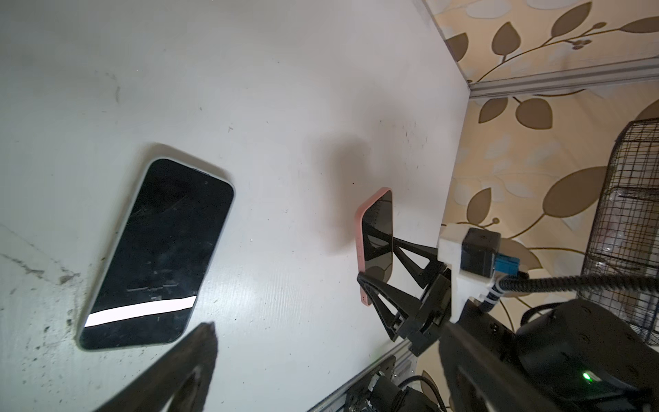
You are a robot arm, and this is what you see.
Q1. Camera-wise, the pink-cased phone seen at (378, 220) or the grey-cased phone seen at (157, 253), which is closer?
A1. the grey-cased phone

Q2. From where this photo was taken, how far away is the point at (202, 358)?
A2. about 8.5 cm

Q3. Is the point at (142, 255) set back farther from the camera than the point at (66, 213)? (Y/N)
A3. Y

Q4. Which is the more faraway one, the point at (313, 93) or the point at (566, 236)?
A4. the point at (566, 236)

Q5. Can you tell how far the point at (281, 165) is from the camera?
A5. about 26.9 cm

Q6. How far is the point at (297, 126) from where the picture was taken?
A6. about 27.5 cm

